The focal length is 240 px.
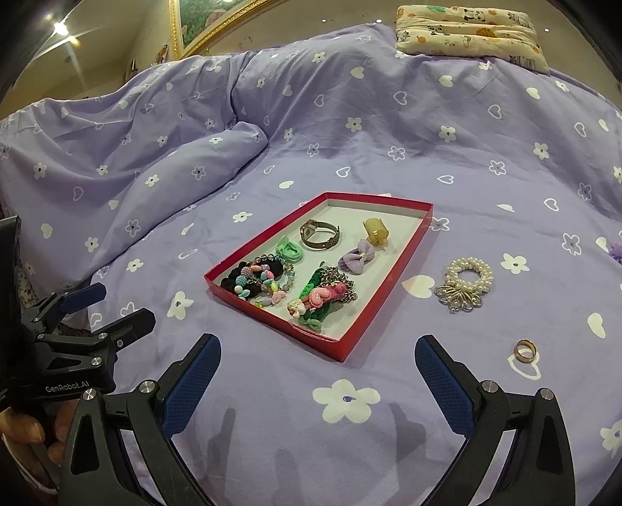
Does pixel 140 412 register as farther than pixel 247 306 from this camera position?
No

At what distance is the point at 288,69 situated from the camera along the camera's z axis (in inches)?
22.04

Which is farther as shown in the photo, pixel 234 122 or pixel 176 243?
pixel 234 122

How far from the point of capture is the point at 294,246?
35.0cm

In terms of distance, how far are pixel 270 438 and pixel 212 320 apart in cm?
16.0

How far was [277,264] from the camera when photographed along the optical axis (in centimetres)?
30.2

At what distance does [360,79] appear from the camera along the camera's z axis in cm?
47.5

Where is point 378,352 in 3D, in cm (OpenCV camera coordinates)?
(5.1, 7.0, 18.3)

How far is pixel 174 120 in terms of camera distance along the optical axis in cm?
63.3

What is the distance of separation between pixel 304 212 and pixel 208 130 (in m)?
0.71

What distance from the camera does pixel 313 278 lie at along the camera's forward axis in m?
0.27

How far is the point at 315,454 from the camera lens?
111 millimetres

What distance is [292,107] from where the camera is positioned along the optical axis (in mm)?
625

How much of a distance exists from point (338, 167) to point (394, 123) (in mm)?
184

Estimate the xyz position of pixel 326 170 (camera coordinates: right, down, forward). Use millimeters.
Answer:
(25, -242, 567)

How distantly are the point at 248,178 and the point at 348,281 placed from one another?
0.55 metres

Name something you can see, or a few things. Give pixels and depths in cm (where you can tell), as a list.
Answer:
- metal watch band (319,235)
- pastel bead bracelet (264,278)
- green hair tie (289,249)
- patterned pillow (470,30)
- red tray (373,307): 20.9 cm
- gold ring (525,349)

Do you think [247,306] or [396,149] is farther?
[396,149]
